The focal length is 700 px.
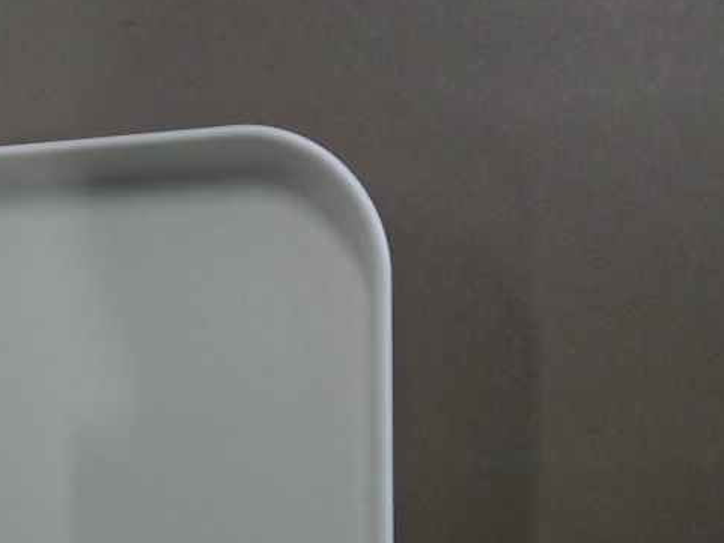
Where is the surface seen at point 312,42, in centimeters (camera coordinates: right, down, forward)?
(-1.3, -5.8, 17.9)

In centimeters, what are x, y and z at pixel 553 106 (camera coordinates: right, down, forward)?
(4.4, -3.8, 16.5)

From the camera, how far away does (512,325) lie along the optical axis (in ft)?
0.531

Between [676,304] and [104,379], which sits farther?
[104,379]

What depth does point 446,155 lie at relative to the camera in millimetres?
169

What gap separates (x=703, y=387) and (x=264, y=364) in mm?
99

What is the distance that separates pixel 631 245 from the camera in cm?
15.9

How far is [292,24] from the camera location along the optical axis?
0.180 metres

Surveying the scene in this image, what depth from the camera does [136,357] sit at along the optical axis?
17.6 cm

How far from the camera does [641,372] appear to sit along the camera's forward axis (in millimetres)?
156

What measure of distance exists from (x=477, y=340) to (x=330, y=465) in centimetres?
4.6

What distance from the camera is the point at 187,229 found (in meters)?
0.178

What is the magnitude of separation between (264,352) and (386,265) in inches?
1.47

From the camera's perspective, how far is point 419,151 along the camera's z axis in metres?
0.170

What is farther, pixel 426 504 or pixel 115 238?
pixel 115 238

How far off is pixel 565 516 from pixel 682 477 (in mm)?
26

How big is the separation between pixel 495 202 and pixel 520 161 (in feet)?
0.036

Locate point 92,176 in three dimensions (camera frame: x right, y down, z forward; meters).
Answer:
(-0.072, -0.025, 0.183)

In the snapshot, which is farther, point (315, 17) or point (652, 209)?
point (315, 17)

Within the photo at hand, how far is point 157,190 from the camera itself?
181 mm

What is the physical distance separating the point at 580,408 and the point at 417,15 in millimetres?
101
